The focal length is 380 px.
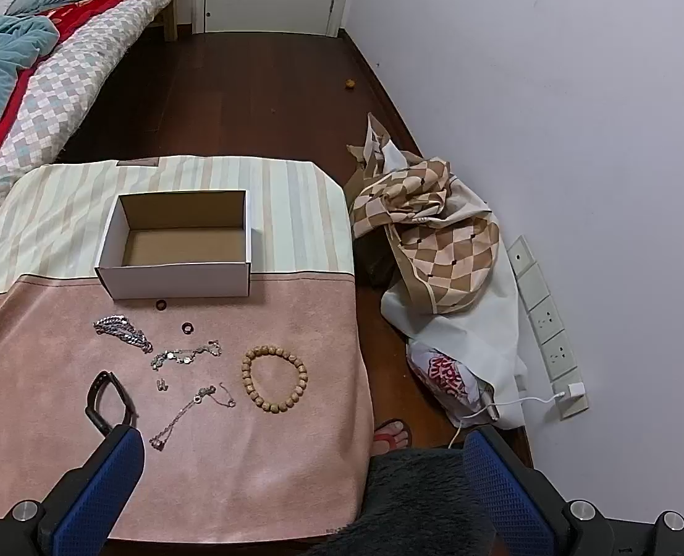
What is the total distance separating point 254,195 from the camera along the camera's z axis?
558 millimetres

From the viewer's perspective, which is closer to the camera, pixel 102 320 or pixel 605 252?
pixel 102 320

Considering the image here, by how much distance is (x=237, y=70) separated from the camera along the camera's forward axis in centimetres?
167.7

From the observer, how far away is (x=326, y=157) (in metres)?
1.373

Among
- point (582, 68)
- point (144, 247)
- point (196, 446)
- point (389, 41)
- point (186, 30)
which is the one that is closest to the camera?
point (196, 446)

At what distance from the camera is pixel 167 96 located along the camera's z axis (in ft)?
4.741

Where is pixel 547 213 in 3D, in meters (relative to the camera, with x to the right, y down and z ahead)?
(0.478, -0.158, 0.785)

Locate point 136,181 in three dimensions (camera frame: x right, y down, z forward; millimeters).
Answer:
(-318, -161, 526)

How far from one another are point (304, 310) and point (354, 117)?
1352 millimetres

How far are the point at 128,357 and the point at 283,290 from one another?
20.8 cm

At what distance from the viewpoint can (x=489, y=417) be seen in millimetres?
777

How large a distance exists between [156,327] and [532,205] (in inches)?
32.99

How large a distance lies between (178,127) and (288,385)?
4.255ft

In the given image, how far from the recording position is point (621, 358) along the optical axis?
57.3cm

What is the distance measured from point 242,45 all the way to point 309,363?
83.87 inches

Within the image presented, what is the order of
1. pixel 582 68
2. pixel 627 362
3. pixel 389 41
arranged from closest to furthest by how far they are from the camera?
pixel 627 362, pixel 582 68, pixel 389 41

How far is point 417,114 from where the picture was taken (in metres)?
1.381

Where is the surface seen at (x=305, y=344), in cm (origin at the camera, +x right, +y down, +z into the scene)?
(-4.3, 7.8, 44.2)

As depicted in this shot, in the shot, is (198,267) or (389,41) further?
(389,41)

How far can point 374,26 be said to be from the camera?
5.465ft

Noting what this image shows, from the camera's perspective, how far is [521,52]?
0.777 m

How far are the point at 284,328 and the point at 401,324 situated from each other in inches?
21.21

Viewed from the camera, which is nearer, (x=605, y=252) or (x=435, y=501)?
(x=435, y=501)
